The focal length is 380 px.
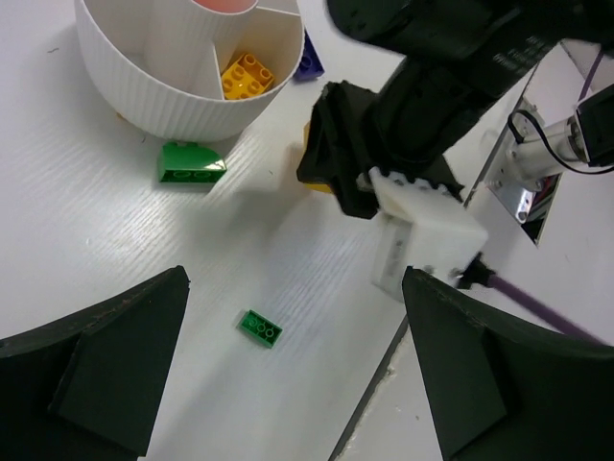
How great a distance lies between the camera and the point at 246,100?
24.3 centimetres

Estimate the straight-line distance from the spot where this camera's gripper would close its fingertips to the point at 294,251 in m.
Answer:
0.196

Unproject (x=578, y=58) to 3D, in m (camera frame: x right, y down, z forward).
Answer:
(0.491, -0.316, 0.681)

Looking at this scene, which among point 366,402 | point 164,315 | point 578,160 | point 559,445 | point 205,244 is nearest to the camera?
point 559,445

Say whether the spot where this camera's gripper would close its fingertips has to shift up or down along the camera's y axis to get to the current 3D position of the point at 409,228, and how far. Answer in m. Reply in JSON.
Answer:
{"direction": "up", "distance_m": 0.020}

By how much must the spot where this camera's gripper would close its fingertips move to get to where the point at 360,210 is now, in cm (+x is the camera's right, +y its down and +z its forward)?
(3.7, -3.1, 7.8)

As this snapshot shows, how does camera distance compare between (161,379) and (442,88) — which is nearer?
(161,379)

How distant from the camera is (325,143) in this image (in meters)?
0.270

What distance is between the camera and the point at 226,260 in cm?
31.3

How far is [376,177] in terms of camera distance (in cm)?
21.3

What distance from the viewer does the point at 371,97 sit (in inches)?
9.97

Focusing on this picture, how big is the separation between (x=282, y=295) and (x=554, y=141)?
0.406 meters

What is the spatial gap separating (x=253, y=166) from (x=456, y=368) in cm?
27.7

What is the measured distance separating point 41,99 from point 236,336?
0.229m

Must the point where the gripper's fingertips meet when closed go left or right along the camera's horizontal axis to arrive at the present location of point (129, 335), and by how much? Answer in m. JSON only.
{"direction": "left", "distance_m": 0.043}

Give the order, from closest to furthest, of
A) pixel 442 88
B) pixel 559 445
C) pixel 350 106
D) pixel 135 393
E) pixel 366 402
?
pixel 559 445, pixel 135 393, pixel 442 88, pixel 350 106, pixel 366 402

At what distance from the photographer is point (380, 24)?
0.446ft

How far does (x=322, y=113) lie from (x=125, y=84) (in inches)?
5.00

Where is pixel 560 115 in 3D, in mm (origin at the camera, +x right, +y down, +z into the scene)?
(421, -194, 627)

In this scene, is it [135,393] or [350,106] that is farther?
[350,106]

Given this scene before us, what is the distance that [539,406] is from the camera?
2.46 inches

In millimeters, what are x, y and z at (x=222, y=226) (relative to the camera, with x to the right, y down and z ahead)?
(-75, -4, 317)

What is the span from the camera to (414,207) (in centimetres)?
19.5

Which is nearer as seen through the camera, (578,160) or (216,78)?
(216,78)

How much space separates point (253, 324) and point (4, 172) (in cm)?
20.5

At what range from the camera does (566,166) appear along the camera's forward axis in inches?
17.66

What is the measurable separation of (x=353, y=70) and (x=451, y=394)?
0.396 metres
